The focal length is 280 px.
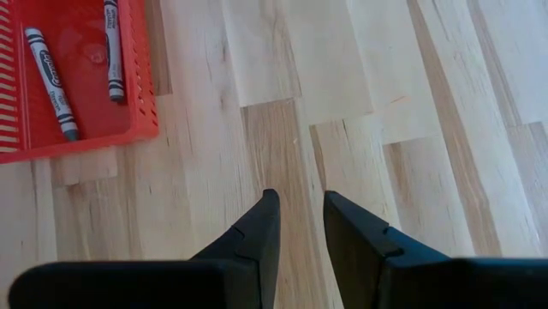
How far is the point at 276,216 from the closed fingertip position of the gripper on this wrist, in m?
0.025

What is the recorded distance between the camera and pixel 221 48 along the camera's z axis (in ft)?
0.647

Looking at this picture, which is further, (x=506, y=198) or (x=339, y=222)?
(x=506, y=198)

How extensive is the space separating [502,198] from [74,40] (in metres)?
0.316

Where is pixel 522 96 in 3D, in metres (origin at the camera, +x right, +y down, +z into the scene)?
(0.172, -0.041, 0.194)

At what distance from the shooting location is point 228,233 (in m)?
0.068

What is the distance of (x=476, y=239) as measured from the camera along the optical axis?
0.181 meters

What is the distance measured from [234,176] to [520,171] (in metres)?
0.195

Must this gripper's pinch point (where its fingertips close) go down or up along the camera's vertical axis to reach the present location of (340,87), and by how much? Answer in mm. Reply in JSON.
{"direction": "up", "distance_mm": 65}

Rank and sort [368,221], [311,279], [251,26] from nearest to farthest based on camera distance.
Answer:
[368,221], [311,279], [251,26]

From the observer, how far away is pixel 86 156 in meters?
0.186

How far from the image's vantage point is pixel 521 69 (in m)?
0.197

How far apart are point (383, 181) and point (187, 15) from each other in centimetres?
18.2

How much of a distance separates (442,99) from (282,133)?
4.51 inches

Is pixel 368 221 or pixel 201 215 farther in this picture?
pixel 201 215

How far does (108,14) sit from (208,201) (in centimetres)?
14.6

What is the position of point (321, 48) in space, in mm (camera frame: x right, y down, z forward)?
(30, -76, 198)

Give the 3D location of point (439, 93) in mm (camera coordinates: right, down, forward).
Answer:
(113, -44, 194)

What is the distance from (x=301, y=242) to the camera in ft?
0.590

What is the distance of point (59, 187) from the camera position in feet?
0.600

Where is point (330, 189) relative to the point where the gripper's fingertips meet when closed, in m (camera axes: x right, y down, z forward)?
(0.023, 0.004, 0.075)

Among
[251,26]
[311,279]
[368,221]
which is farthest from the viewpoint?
[251,26]

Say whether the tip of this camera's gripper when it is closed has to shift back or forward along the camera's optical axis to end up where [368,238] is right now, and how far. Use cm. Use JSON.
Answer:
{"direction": "back", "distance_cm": 4.2}

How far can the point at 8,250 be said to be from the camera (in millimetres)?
177

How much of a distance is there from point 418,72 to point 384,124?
0.152 feet

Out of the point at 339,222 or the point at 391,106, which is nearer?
the point at 339,222

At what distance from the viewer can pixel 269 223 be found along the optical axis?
0.243 ft
